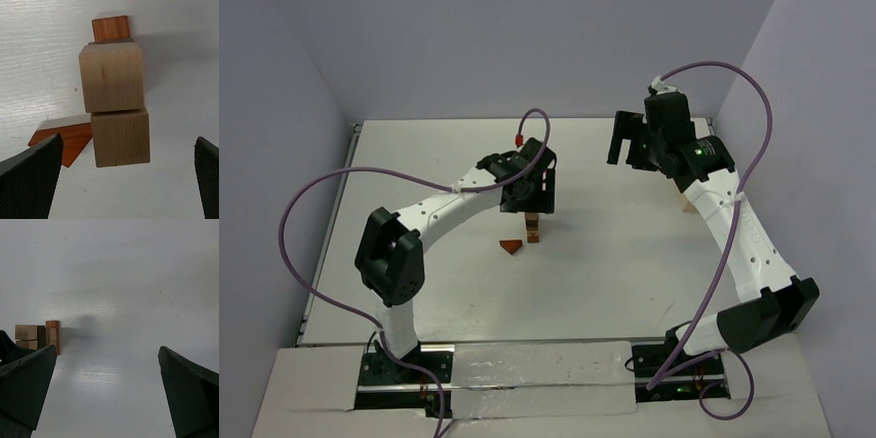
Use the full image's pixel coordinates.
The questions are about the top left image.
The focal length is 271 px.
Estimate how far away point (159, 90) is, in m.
0.26
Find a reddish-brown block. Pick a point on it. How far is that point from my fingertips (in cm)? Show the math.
Where the fingertips would meet: pixel (127, 139), depth ≈ 14.9 cm
Reddish-brown block: pixel (110, 29), depth ≈ 22.1 cm
Forward = object depth - fingertip depth = 22.1 - 14.9 = 7.2 cm
Right of the fingertips ≈ -1.6 cm
Down from the fingertips ≈ -8.1 cm
Straight-line distance = √(forward² + right² + down²) = √(7.2² + (-1.6)² + (-8.1)²) = 11.0 cm
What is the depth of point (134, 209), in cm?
30.4
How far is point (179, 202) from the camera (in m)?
0.31
